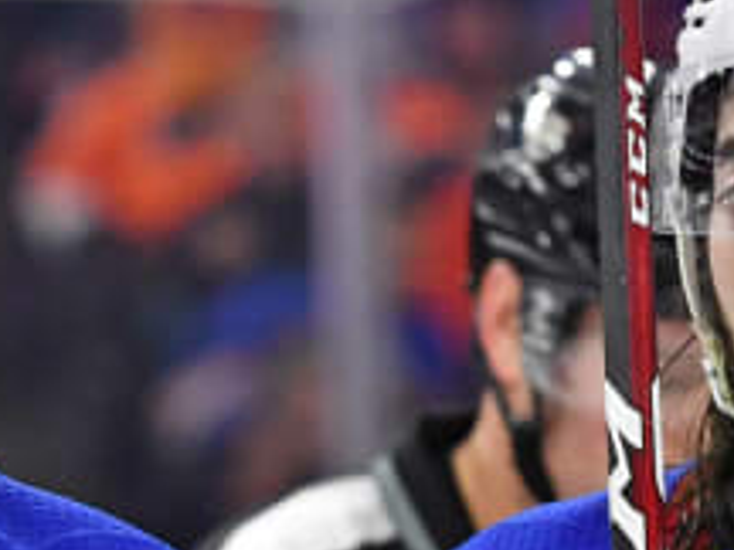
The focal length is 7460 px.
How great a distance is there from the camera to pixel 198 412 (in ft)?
38.4

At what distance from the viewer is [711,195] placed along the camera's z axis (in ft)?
17.3

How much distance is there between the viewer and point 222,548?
7.41m

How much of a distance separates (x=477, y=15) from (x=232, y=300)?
0.60 metres

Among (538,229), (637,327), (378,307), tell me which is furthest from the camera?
(378,307)

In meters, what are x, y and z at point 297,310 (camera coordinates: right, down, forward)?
(-0.11, 0.06, 11.72)

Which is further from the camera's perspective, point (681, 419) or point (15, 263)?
point (15, 263)

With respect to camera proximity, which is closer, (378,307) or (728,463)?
(728,463)

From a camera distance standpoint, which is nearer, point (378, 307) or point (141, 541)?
point (141, 541)

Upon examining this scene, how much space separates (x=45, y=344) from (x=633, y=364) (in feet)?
22.8

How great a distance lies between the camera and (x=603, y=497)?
5.57 m

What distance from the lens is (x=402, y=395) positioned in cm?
1157

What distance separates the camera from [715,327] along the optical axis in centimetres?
529

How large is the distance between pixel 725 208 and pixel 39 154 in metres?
6.84

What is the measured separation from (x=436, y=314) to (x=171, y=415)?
1.55 feet

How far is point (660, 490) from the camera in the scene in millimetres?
4971

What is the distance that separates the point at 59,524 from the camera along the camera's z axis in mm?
5588

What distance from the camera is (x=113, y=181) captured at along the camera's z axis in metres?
11.9

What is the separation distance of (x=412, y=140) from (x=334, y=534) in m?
4.45

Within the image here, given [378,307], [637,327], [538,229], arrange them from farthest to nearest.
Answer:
[378,307] > [538,229] > [637,327]

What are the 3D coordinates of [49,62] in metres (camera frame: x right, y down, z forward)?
(-0.52, -0.35, 12.20)

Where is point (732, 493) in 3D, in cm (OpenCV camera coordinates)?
(26, 16, 541)

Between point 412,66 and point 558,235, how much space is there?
4.58m
